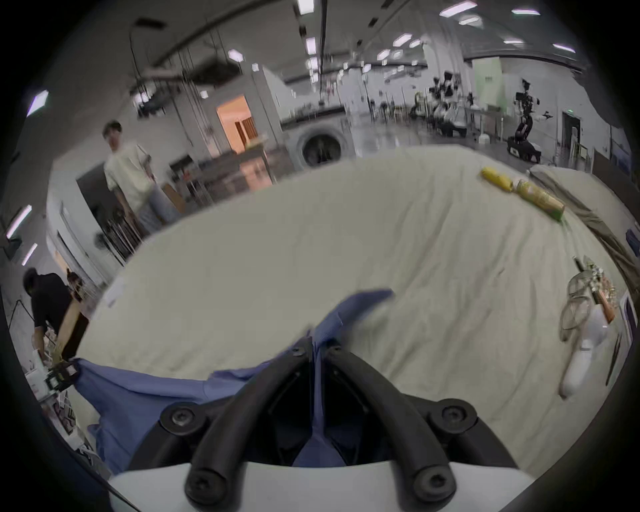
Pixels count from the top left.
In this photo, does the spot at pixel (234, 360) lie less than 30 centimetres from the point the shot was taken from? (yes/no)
yes

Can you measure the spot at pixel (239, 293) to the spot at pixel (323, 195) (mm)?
Roughly 347 millimetres.

